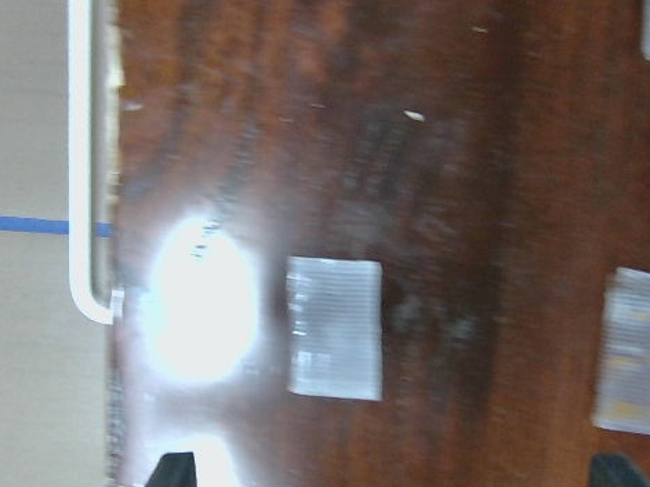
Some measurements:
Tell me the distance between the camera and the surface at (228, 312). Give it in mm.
244 mm
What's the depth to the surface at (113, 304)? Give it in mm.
246 mm
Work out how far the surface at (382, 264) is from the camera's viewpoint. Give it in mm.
241 mm
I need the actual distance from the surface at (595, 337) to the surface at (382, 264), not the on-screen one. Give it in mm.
85 mm
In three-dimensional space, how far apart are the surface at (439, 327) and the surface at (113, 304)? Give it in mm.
125 mm
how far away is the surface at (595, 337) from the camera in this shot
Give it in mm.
241 mm
